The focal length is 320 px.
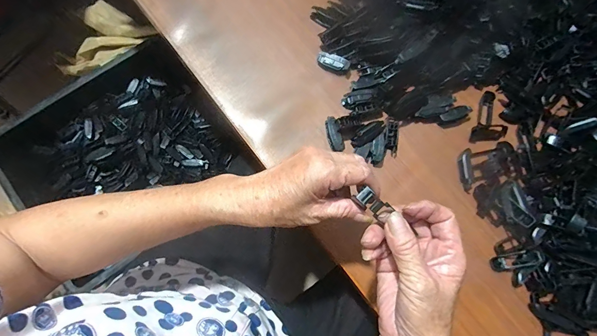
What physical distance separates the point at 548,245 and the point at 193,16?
1.873 ft

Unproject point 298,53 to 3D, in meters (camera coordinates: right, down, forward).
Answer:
(0.000, -0.168, 0.462)

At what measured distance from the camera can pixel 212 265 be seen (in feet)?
1.741

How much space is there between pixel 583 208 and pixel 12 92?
126.3 cm

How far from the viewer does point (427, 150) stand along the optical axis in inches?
17.54

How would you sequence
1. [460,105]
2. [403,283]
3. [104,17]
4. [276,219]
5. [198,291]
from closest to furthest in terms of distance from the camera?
[403,283] < [276,219] < [198,291] < [460,105] < [104,17]

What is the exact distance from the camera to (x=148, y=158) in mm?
752

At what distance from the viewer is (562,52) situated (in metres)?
0.464

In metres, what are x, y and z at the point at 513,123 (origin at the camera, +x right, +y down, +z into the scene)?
(0.311, -0.064, 0.455)

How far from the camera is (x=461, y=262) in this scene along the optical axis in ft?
0.827

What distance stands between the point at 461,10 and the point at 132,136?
28.50 inches

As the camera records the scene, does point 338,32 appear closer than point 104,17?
Yes

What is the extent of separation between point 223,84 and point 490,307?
0.457 m

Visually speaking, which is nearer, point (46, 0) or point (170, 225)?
point (170, 225)

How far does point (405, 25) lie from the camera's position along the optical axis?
0.434m

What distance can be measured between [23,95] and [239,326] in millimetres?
983

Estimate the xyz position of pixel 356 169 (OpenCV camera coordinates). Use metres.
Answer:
(0.050, 0.001, 0.271)

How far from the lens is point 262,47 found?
1.508 ft

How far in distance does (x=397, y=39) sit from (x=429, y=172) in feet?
0.621

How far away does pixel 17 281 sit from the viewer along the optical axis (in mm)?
251

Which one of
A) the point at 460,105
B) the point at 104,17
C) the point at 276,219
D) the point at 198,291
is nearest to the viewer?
the point at 276,219

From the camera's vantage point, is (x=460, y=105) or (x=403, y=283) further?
(x=460, y=105)

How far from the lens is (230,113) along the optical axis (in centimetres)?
43.2
